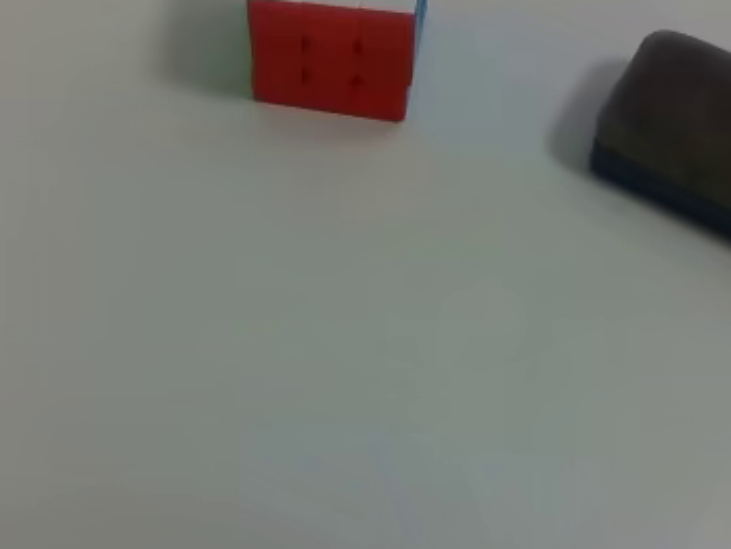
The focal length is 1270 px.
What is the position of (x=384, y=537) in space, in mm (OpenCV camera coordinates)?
(6, 78, 376)

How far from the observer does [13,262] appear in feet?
1.380

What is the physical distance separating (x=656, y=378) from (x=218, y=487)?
14.1cm

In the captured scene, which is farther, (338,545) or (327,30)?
(327,30)

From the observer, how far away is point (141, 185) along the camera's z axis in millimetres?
437

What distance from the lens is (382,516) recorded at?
0.379 m

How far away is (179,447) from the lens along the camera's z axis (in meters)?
0.389

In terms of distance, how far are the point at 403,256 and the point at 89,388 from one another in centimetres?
11.0

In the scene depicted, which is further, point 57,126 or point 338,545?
point 57,126

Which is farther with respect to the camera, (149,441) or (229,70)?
(229,70)

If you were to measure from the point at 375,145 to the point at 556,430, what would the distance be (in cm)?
12.1

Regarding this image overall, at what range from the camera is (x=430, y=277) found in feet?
1.382

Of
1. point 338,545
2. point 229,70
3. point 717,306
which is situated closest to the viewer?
point 338,545

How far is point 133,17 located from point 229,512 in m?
0.196

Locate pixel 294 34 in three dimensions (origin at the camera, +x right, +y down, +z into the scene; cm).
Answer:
(-2.4, -7.9, 42.4)

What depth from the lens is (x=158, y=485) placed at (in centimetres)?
38.3

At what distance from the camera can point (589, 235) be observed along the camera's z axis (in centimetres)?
43.1

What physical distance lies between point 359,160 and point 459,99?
1.77 inches

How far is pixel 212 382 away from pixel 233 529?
0.049 meters

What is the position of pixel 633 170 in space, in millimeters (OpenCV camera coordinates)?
(90, -35, 430)

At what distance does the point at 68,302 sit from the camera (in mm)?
413

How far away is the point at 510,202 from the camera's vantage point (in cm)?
43.7

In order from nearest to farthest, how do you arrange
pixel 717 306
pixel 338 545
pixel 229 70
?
pixel 338 545 < pixel 717 306 < pixel 229 70
